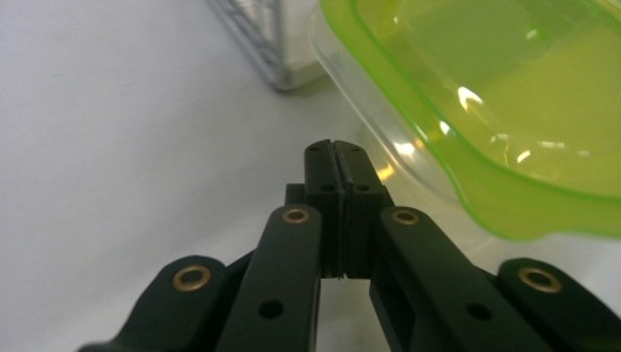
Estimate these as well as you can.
Input: i need the depth for the point at <366, 169>
Output: Approximately 0.092 metres.
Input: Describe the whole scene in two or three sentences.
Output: A black gripper reaches in from the bottom of the view with its two fingers held together. To its upper right is a see-through plastic container with a shiny translucent green lid, and part of a grey wire-like object with something white shows at the top. Everything rests on a plain white surface.
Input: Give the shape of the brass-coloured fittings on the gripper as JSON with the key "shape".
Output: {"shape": "round"}
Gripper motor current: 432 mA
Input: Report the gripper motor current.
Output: The gripper motor current is 432 mA.
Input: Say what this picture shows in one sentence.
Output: A black robotic gripper with its jaws closed is over a white surface, next to a clear plastic container with a bright green lid.
